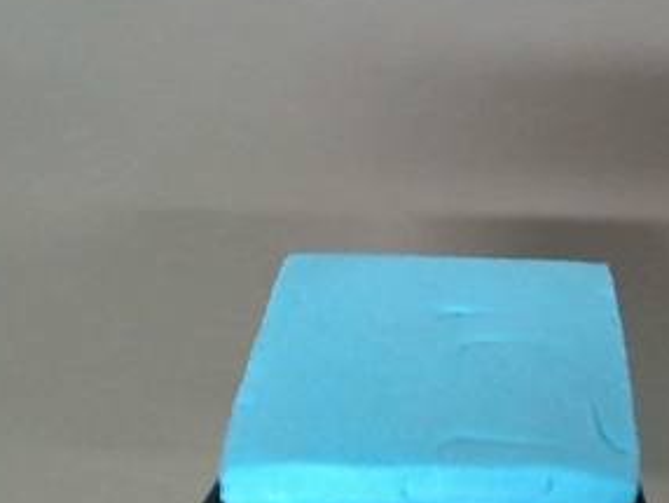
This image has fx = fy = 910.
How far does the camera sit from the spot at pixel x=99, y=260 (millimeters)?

Approx. 297 mm

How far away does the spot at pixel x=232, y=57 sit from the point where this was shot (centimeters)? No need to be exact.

Approx. 26 cm

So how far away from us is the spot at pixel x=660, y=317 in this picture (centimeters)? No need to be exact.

Approx. 26 cm

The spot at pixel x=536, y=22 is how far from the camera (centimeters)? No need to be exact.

Approx. 24 cm

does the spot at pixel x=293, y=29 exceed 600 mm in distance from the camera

Nope

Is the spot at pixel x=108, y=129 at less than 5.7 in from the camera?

Nope

